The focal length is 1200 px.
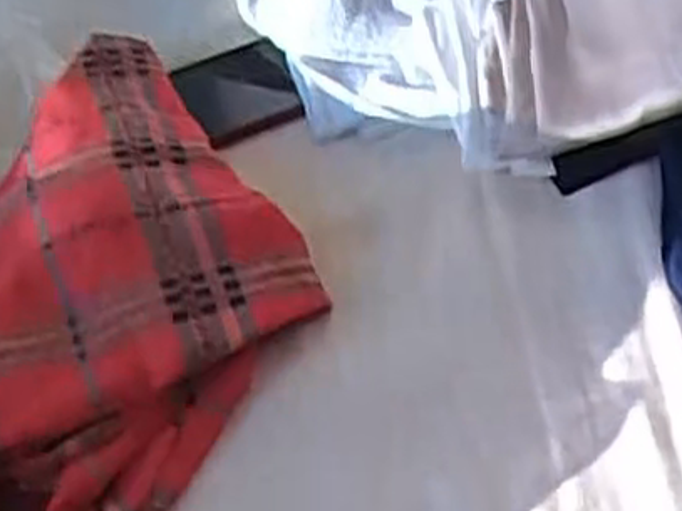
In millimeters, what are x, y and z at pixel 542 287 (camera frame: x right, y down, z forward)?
(117, 19, 692)

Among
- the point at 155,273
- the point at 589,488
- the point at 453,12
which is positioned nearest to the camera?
the point at 589,488

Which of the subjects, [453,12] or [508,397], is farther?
[453,12]

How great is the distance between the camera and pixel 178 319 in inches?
26.57

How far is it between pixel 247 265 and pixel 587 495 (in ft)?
0.760

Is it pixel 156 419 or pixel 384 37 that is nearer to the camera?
pixel 156 419

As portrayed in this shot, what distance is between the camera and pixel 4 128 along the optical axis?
2.776 feet

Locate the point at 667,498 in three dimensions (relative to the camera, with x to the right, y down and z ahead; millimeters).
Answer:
(165, 123, 600)

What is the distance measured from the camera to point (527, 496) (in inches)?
24.53

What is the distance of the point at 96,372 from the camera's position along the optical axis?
65.7cm

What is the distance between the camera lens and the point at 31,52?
87.0 cm

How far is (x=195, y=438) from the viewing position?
0.660 metres

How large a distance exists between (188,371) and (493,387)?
0.168m

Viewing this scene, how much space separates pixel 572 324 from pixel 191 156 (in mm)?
256

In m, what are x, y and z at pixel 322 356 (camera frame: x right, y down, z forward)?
(-0.010, 0.057, 0.678)

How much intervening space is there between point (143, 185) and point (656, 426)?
0.323 meters

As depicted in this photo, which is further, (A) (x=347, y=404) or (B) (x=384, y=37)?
(B) (x=384, y=37)

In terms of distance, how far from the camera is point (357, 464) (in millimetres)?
639

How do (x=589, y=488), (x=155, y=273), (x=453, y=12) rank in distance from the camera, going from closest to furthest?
1. (x=589, y=488)
2. (x=155, y=273)
3. (x=453, y=12)

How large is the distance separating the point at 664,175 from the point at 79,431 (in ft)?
1.189

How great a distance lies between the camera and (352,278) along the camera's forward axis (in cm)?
71.1

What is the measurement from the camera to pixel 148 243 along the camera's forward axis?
2.265 ft

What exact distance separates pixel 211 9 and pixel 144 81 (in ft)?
0.356
